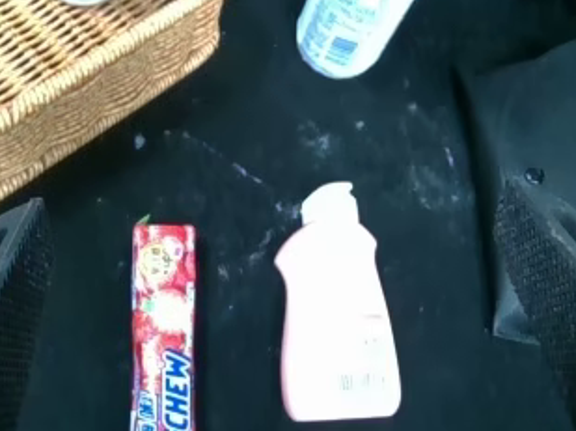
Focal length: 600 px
the red HI-CHEW stick seen at (166, 362) ↔ the pink bottle seen at (336, 327) distance (mm): 79
estimated width of the pink bottle (mm): 46
approx. length of the pink bottle (mm): 113
